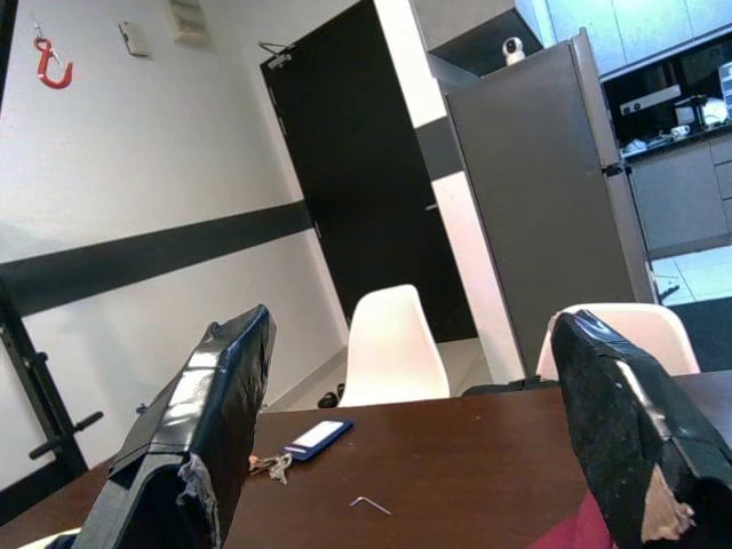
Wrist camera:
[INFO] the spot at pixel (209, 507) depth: 6.8 cm.
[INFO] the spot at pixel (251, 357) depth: 8.8 cm.
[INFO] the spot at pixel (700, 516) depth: 6.3 cm.
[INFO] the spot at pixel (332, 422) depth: 73.5 cm.
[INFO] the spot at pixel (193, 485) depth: 6.5 cm.
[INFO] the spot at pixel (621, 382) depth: 7.7 cm.
